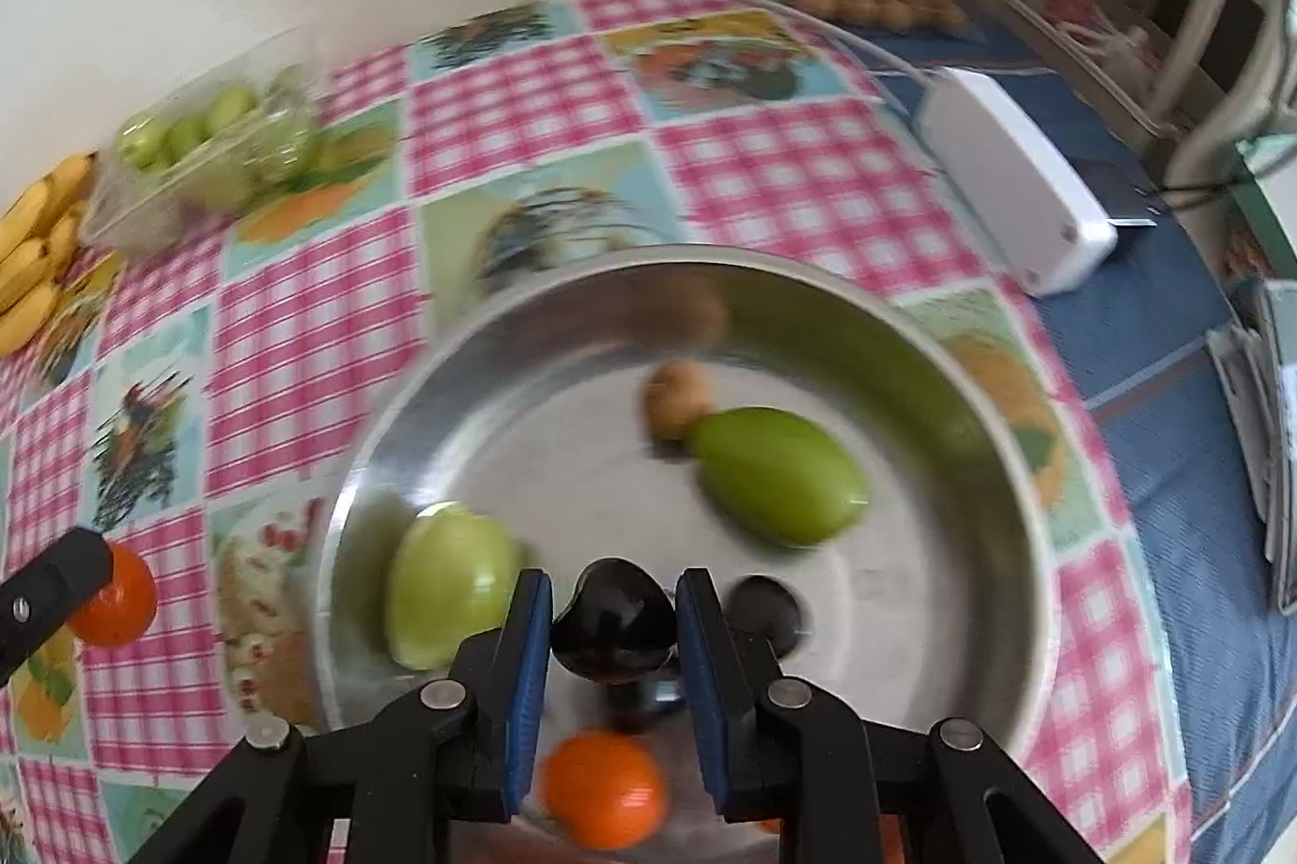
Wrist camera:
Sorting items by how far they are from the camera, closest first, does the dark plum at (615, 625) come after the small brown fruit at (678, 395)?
no
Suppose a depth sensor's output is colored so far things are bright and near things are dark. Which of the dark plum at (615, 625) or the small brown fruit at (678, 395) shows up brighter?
the small brown fruit
